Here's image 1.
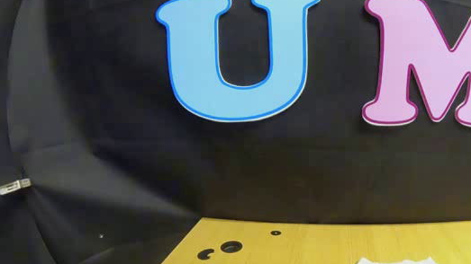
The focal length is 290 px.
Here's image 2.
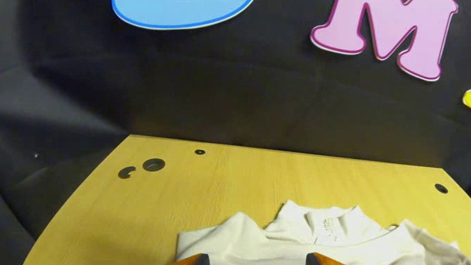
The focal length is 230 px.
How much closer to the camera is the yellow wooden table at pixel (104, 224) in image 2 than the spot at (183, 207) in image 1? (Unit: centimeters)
44.8
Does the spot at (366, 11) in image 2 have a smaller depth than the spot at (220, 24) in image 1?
yes
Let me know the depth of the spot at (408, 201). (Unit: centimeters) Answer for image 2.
42.4
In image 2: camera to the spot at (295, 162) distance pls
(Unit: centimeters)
56.1
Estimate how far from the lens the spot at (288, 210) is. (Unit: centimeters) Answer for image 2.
38.5
